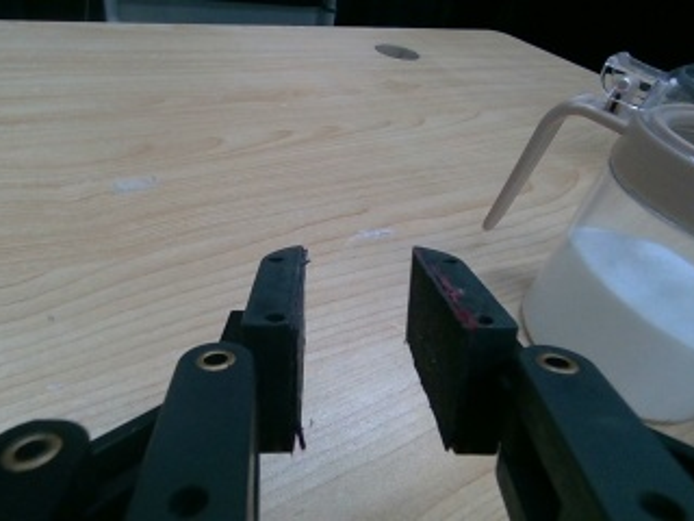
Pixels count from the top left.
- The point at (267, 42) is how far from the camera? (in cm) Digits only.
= 45.4
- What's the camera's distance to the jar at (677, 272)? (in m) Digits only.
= 0.161
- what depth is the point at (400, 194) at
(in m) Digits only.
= 0.278
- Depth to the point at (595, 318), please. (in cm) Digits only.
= 17.9
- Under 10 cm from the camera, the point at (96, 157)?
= no
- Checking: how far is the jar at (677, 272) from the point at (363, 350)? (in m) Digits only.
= 0.108
